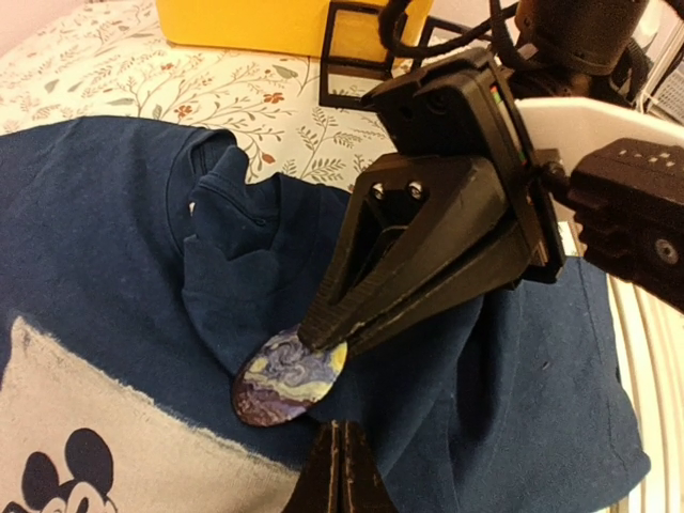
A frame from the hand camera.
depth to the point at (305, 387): 10.5 cm
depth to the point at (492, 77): 10.1 cm
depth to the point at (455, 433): 14.7 cm
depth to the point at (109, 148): 22.0 cm
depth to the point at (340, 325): 10.8 cm
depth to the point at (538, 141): 11.2 cm
